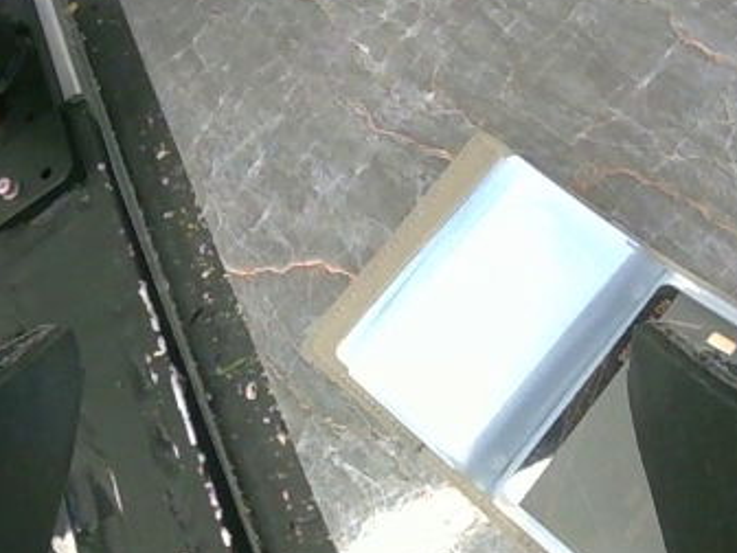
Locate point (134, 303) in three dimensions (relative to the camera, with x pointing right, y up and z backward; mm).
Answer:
(-100, -11, -404)

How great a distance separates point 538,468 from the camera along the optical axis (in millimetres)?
302

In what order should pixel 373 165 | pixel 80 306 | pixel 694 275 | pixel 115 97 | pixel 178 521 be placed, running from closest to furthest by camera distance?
1. pixel 694 275
2. pixel 178 521
3. pixel 373 165
4. pixel 80 306
5. pixel 115 97

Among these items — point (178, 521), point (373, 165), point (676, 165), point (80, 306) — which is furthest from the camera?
point (80, 306)

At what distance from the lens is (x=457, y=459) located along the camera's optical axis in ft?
1.017

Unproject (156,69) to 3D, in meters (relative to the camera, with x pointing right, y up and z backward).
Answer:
(-0.103, 0.101, -0.455)

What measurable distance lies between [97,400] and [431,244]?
159 mm

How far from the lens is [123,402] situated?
0.387 metres

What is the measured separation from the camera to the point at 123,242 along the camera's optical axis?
0.419m

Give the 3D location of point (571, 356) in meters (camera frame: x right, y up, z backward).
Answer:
(0.065, -0.026, -0.308)

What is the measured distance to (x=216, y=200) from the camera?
1.339 ft

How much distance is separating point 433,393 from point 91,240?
19.1 centimetres

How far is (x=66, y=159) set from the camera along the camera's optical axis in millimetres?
441

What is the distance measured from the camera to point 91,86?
47.1 centimetres

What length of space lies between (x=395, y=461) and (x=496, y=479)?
0.134 ft

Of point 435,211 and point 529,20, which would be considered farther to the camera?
point 529,20

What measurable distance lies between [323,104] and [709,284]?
17.8 cm

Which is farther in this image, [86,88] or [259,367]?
[86,88]

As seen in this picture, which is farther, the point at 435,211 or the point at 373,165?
the point at 373,165

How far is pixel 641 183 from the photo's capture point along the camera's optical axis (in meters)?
0.333

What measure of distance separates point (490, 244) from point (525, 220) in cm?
1.5

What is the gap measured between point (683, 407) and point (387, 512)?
8.35 inches

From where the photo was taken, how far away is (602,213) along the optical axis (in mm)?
324
